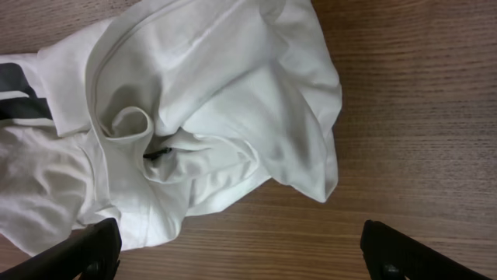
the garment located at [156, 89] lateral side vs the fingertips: left
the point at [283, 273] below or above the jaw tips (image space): below
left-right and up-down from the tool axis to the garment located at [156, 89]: left by 6 centimetres, then up by 3 centimetres
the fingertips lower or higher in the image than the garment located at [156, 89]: lower
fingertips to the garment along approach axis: 9 centimetres
